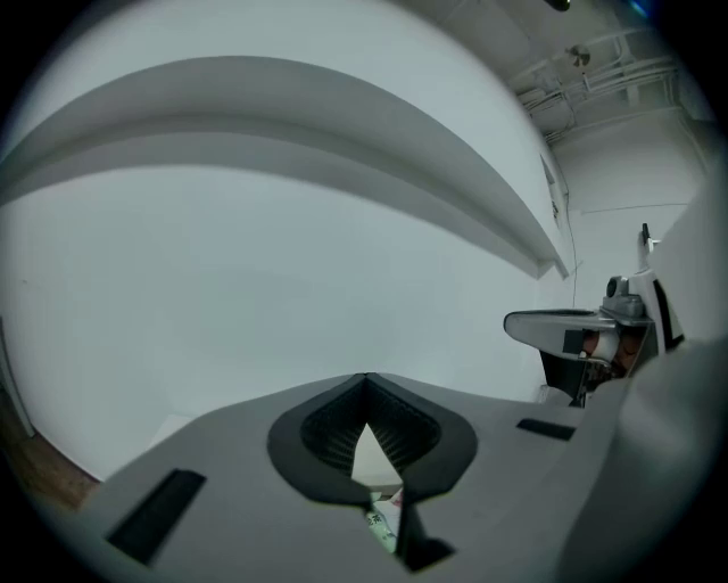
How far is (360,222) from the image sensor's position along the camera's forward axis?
396 mm

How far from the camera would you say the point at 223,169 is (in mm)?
261

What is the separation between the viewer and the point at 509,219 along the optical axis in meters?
0.61

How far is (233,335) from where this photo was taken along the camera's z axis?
0.30 meters

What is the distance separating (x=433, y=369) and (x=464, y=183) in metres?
0.63

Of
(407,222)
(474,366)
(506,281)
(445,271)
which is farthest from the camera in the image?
(506,281)

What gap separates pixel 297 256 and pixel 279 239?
0.172ft

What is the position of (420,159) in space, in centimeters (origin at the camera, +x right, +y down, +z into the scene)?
(16.1, -38.1, 41.7)

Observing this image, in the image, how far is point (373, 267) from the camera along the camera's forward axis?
41.8 centimetres

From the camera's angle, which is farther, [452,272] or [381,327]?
[452,272]

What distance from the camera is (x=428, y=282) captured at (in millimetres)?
490

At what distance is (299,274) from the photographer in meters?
0.35

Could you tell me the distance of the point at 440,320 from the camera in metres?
0.52

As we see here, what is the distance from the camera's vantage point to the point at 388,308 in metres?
0.44

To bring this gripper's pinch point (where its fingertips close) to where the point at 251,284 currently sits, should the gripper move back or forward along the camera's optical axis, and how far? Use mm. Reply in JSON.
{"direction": "forward", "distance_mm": 202}

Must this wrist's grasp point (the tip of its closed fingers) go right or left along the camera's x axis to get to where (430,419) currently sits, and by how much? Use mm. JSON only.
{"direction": "right", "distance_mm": 19}

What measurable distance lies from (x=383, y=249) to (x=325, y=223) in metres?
0.16

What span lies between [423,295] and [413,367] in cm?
22.0

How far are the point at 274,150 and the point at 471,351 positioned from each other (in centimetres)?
90.0

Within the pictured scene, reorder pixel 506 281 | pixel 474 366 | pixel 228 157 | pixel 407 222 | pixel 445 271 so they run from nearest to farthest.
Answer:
pixel 228 157
pixel 407 222
pixel 445 271
pixel 474 366
pixel 506 281

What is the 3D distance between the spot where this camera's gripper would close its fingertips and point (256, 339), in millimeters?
319

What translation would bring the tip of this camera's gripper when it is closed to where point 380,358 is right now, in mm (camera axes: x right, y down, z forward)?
(33, 126, 328)

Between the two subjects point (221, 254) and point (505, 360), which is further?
point (505, 360)

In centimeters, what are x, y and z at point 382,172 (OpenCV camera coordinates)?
(4.8, -32.1, 41.1)

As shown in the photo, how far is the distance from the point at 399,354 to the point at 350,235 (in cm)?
34.5

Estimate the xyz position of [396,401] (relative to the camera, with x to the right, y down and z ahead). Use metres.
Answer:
(0.015, 0.054, 0.075)
